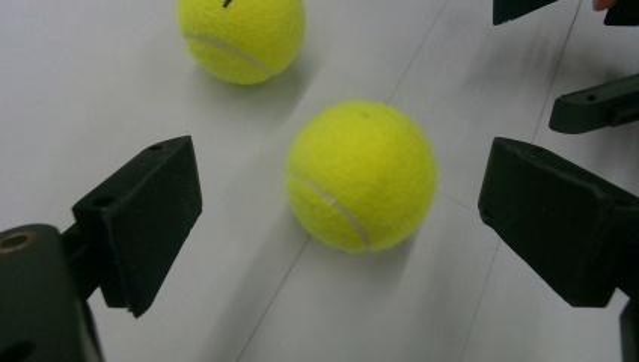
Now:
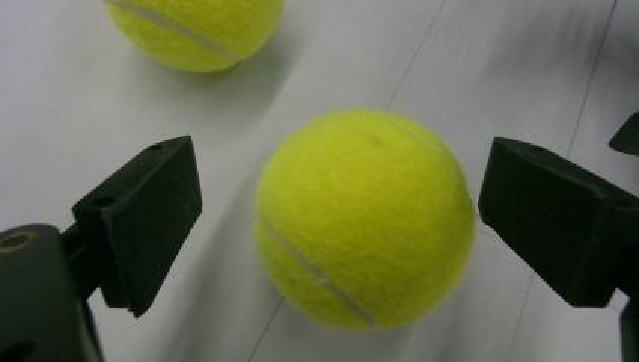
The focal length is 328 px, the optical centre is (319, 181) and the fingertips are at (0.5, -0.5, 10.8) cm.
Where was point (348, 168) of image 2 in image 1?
[347, 135]
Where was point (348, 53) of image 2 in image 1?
[353, 71]
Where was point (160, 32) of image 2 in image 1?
[222, 55]
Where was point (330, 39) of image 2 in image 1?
[340, 61]
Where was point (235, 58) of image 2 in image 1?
[270, 73]
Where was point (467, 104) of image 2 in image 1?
[448, 108]
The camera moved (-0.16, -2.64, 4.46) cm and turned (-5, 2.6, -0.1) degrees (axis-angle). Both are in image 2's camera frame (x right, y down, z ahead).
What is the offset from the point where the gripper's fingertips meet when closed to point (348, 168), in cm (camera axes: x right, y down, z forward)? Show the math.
Same point in image 1: (347, 135)
Lens distortion: small
Without the rotation = (347, 135) rotated by (5, -2.6, 0.1) degrees = (332, 106)
Disparity in y = 106 − 168 = -62 px
Pixels from centre = 106 − 181 = -75 px
Depth = (focal length × move down − pixels from centre × move ahead) ÷ disparity = (328 × (-2.64) − (-75) × 4.46) ÷ (-62) = (-865.92 − (-334.5)) ÷ (-62) = -531.42 ÷ (-62) = 8.6 cm
Right of the camera = (x − centre x) × depth ÷ focal length = (348 − 319) × 8.6 ÷ 328 = 0.8 cm
Down from the camera = (y − centre y) × depth ÷ focal length = (168 − 181) × 8.6 ÷ 328 = -0.3 cm
Offset = (right, down, depth) − fingertips = (0.8, -0.3, 8.6) − (0.5, -0.5, 10.8) = (0.3, 0.2, -2.2) cm
Between the fingers? yes
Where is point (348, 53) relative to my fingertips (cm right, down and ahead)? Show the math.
Same point in image 1: (353, 71)
Lens distortion: small
Without the rotation = (353, 71) rotated by (5, -2.6, 0.1) degrees = (339, 39)
Disparity in y = 39 − 53 = -14 px
Pixels from centre = 39 − 181 = -142 px
Depth = (focal length × move down − pixels from centre × move ahead) ÷ disparity = (328 × (-2.64) − (-142) × 4.46) ÷ (-14) = (-865.92 − (-633.32)) ÷ (-14) = -232.6 ÷ (-14) = 16.6 cm
Right of the camera = (x − centre x) × depth ÷ focal length = (348 − 319) × 16.6 ÷ 328 = 1.5 cm
Down from the camera = (y − centre y) × depth ÷ focal length = (53 − 181) × 16.6 ÷ 328 = -6.5 cm
Offset = (right, down, depth) − fingertips = (1.5, -6.5, 16.6) − (0.5, -0.5, 10.8) = (1.0, -6.0, 5.8) cm
Between the fingers? no
